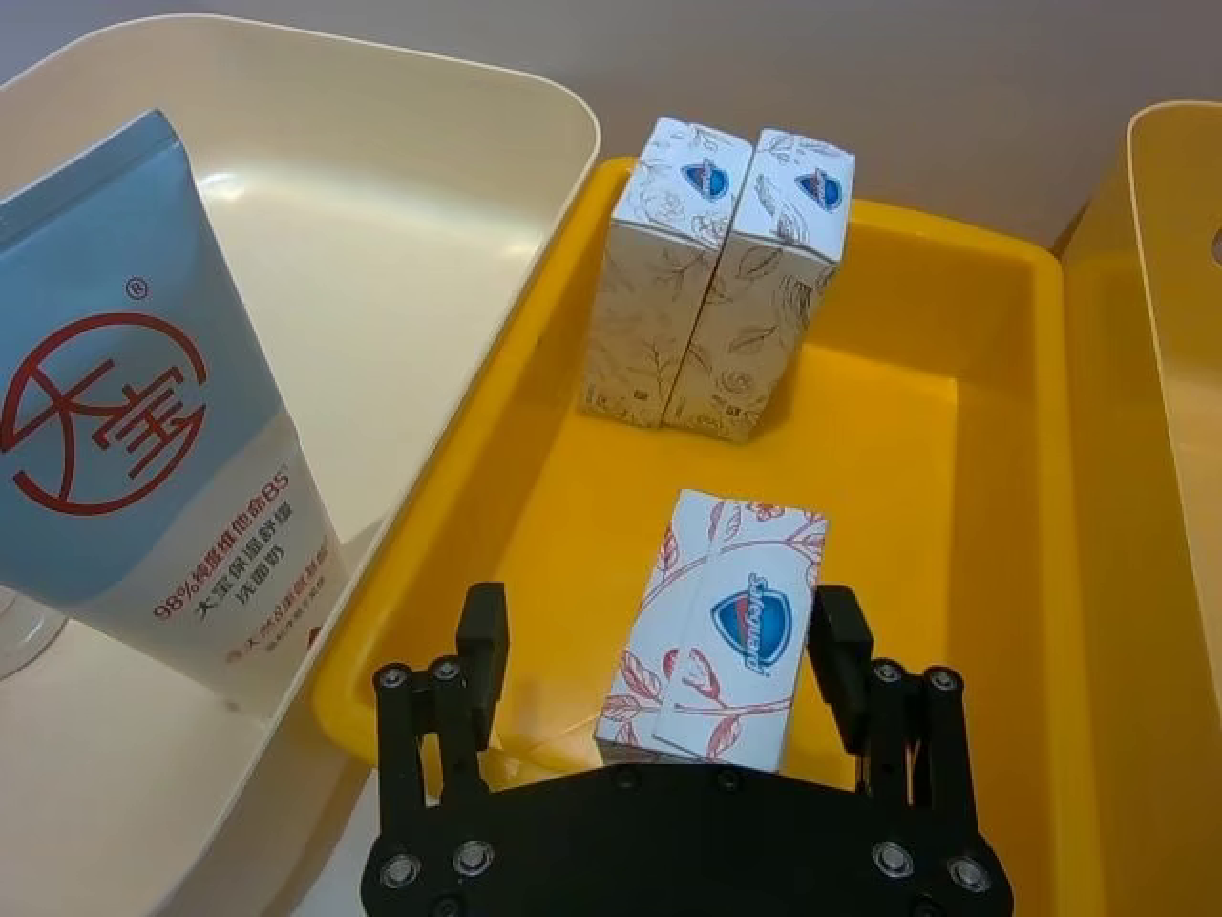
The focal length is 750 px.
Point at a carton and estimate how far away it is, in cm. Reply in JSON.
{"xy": [783, 253], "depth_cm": 22.7}
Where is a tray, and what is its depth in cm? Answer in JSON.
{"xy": [913, 425], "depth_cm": 31.7}
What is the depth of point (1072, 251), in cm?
27.3
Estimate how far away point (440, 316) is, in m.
0.348
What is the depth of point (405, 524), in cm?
20.0
